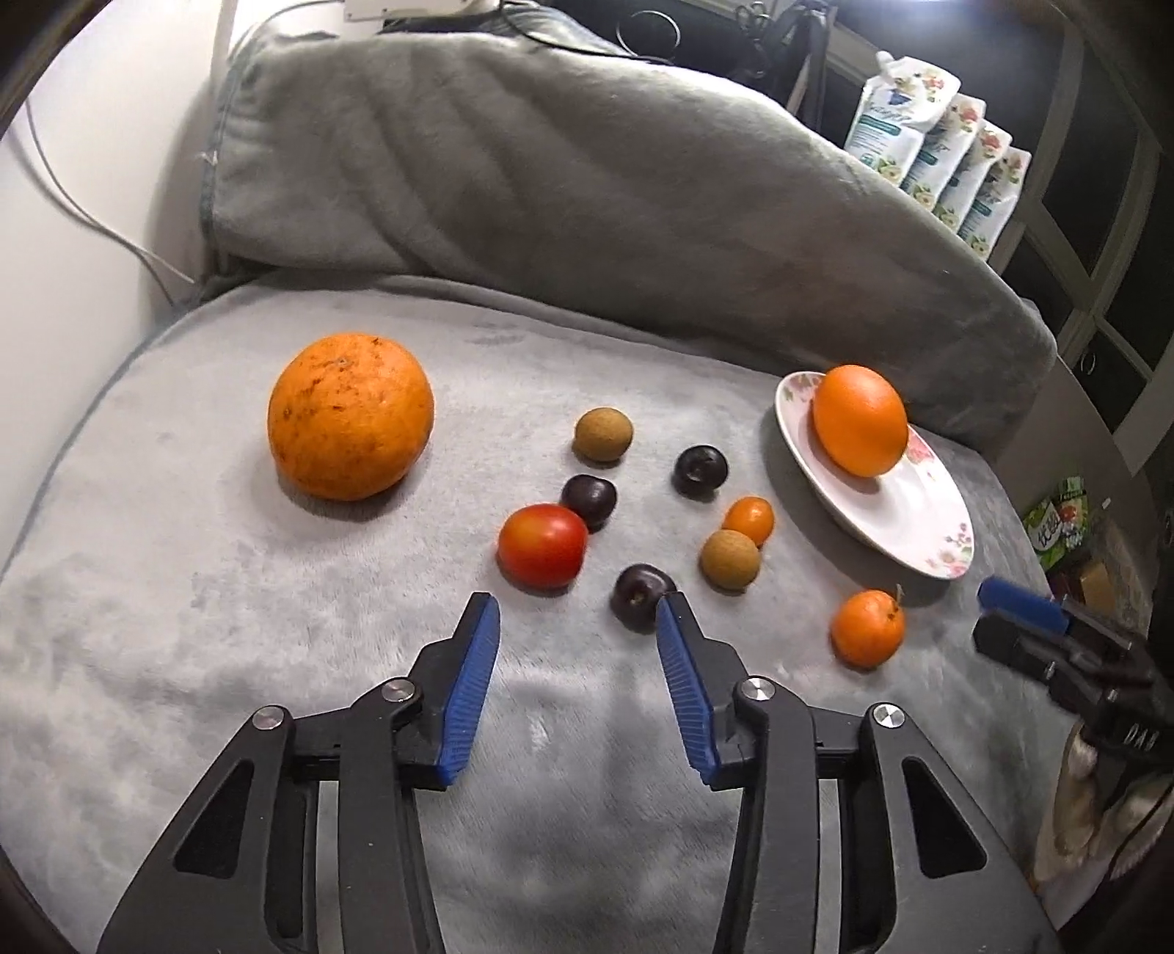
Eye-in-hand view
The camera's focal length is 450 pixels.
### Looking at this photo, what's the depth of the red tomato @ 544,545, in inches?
About 6.2 in

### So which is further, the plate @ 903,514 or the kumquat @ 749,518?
The plate

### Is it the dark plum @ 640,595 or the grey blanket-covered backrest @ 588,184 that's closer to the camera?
The dark plum

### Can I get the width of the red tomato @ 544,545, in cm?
About 3.2 cm

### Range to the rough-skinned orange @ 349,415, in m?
About 0.145 m

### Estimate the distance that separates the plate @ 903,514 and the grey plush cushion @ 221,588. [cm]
About 39.0 cm

